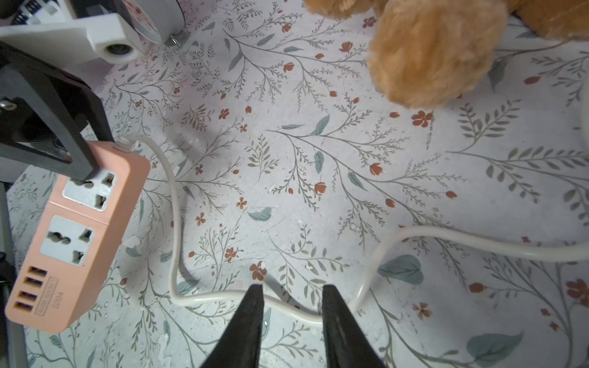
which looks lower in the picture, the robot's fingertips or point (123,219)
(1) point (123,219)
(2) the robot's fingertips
(2) the robot's fingertips
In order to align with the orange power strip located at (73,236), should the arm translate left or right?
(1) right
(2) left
(2) left
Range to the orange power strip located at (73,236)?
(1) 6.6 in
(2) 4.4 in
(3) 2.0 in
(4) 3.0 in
(1) 6.6 in
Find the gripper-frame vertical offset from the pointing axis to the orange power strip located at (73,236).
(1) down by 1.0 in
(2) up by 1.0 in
(1) down by 1.0 in
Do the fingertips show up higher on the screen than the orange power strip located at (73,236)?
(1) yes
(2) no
(2) no
